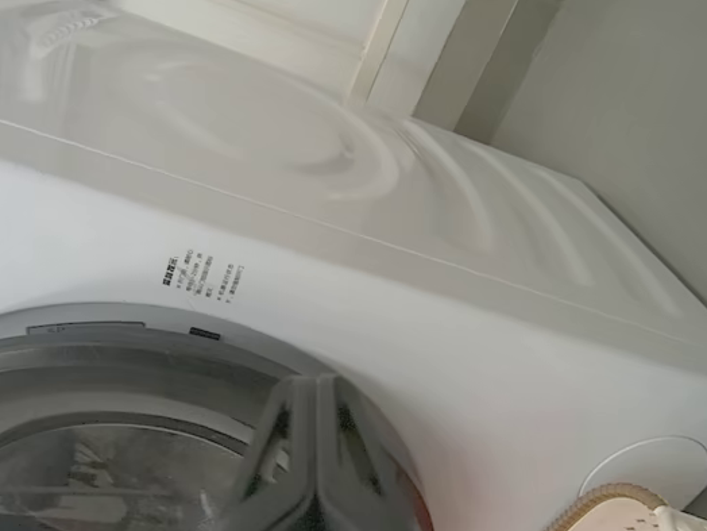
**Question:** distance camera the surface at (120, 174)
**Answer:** 40.3 cm

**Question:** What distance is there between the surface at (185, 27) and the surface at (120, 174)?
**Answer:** 89.8 cm

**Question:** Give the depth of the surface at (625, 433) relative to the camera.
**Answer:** 51.1 cm

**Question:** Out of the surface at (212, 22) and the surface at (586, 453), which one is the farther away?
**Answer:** the surface at (212, 22)

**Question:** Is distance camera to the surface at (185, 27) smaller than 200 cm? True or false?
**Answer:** true

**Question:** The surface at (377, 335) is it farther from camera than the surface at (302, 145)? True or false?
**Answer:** false

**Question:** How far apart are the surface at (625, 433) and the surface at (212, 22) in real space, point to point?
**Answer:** 100.9 cm

